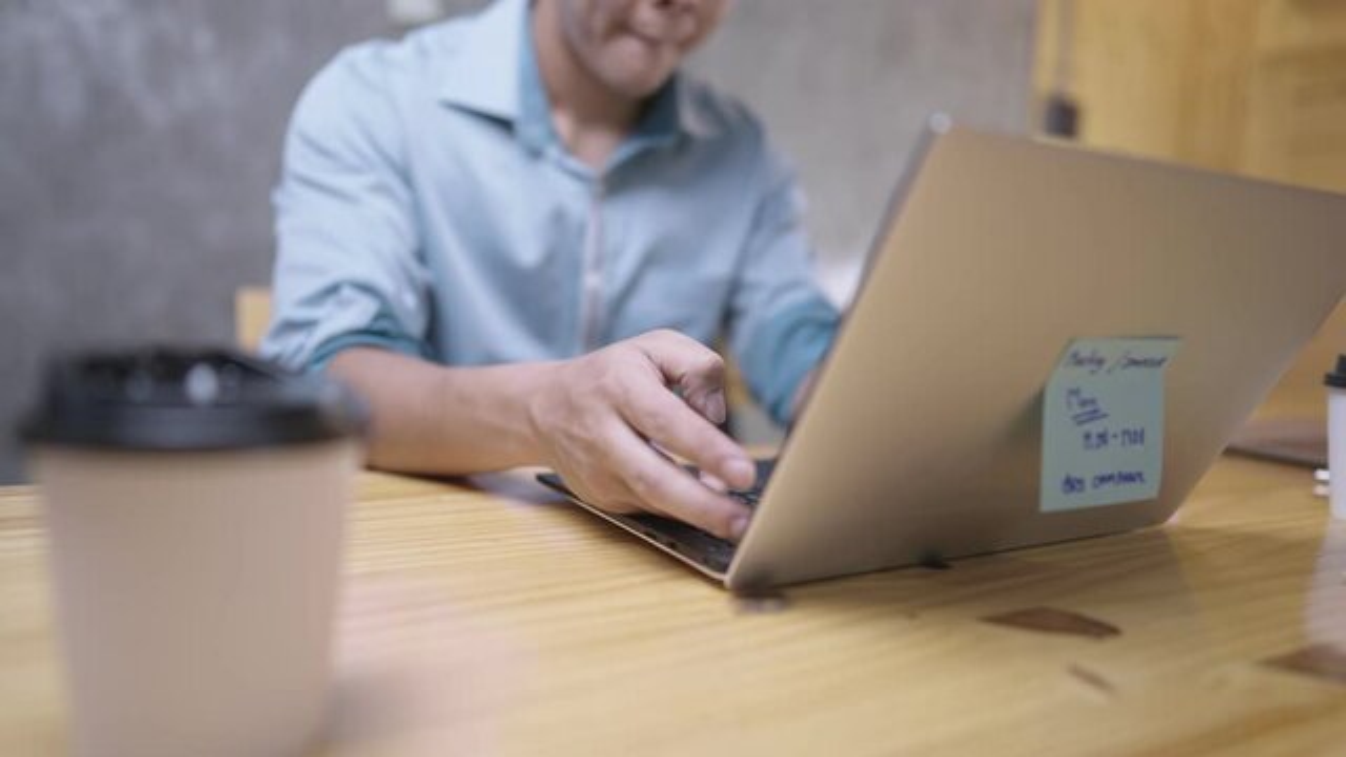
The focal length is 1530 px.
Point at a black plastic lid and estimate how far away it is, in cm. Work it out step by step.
Position in the image: (188, 402)
Edge pixels: (41, 402), (364, 411)
Size in the image = √((364 − 41)² + (411 − 402)²) = 323 px
Physical size ≈ 9.0 cm
Distance = focal length × physical size / size in the image = 1530 × 9.0 / 323 = 42.6 cm
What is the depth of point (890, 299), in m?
0.534
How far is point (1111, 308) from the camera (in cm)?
60.3
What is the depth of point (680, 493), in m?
0.623
